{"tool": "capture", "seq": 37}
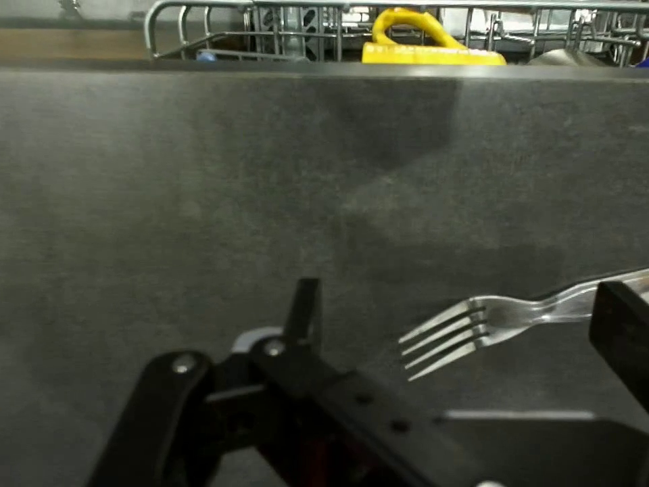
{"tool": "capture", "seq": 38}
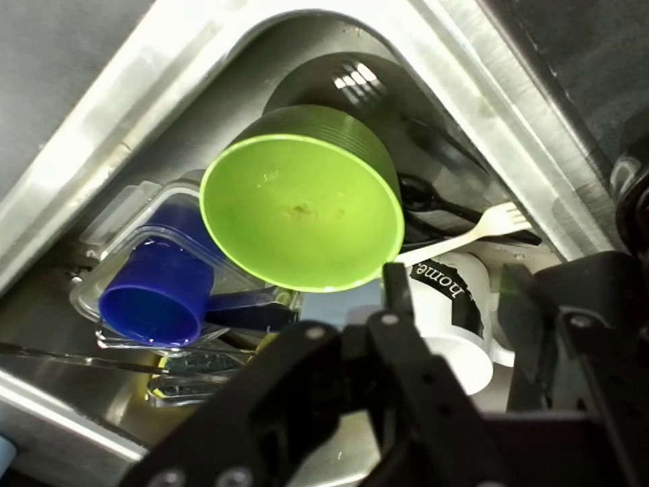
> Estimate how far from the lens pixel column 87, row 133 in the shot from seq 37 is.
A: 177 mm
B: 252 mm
A
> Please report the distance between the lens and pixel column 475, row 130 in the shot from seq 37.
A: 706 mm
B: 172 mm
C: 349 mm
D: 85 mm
B
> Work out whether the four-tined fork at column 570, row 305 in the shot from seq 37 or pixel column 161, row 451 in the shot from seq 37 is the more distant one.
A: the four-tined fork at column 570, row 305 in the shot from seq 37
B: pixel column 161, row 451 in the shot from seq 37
A
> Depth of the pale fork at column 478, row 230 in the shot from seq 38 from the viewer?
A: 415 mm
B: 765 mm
A
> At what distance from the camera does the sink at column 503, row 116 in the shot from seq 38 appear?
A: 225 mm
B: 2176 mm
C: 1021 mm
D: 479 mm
A
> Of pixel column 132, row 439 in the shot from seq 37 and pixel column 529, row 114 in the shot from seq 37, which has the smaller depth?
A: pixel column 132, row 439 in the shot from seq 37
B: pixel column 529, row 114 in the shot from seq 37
A
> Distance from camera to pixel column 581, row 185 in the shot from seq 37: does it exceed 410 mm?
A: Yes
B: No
B
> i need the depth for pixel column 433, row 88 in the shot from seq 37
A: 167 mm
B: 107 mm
A
